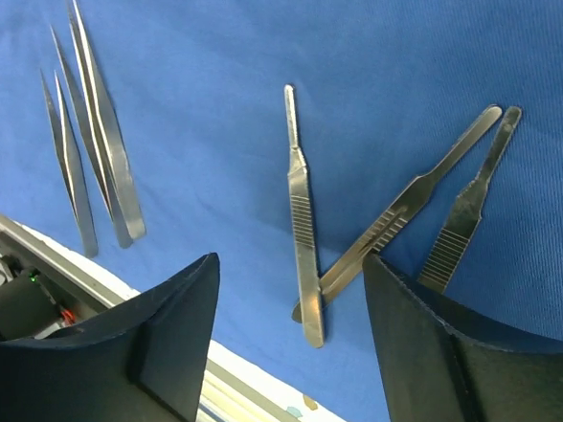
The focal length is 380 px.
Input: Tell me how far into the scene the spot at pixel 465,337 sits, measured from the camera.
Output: 66mm
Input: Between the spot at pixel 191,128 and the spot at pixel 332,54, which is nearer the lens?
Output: The spot at pixel 332,54
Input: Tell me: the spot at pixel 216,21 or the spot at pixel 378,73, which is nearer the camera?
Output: The spot at pixel 378,73
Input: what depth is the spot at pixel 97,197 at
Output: 248mm
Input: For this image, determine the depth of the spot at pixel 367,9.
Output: 104mm
